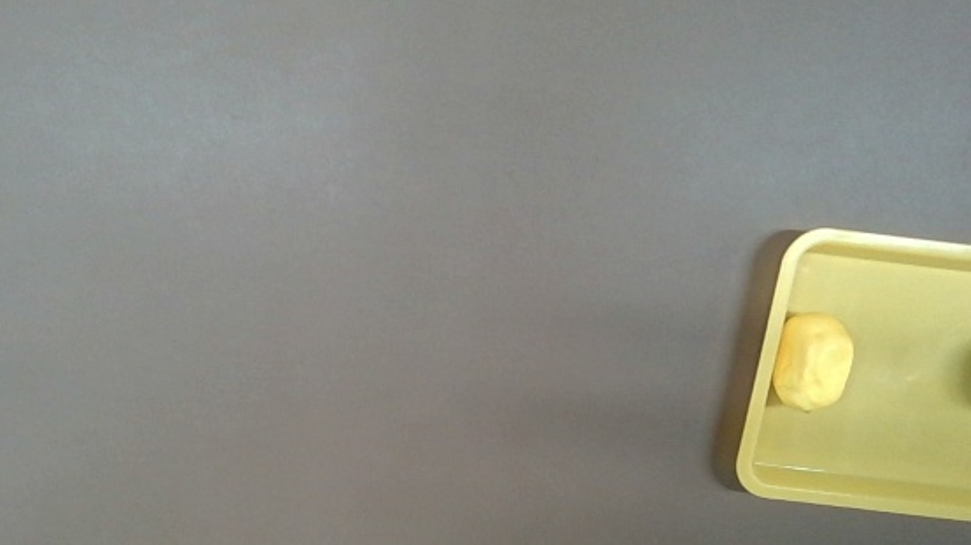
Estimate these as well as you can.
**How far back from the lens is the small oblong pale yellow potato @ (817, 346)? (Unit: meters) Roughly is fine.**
approximately 0.62 m

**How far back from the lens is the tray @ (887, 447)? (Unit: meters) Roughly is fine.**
approximately 0.67 m

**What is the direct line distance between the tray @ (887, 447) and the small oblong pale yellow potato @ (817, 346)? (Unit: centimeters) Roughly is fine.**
approximately 16 cm

